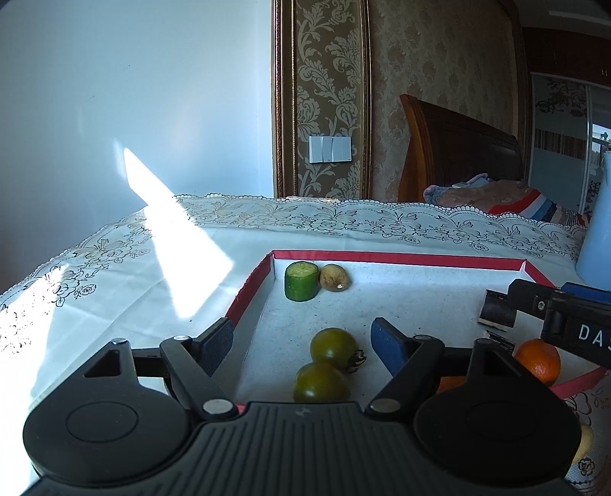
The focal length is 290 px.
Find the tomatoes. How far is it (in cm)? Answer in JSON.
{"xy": [331, 347], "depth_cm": 17.9}
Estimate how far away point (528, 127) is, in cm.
209.5
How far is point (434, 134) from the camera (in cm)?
111.0
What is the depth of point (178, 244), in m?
0.40
